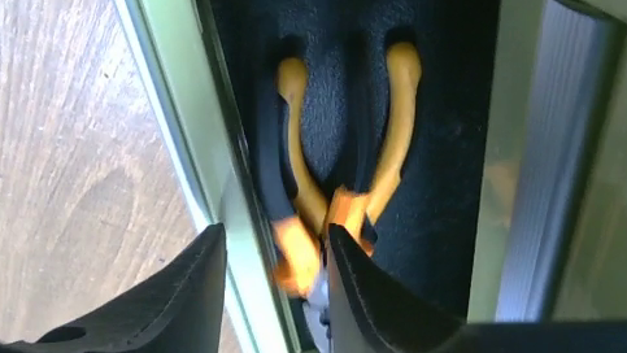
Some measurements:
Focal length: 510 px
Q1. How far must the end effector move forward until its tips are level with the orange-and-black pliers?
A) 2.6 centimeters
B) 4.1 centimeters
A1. B

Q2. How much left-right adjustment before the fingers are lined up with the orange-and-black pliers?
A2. right 0.8 centimeters

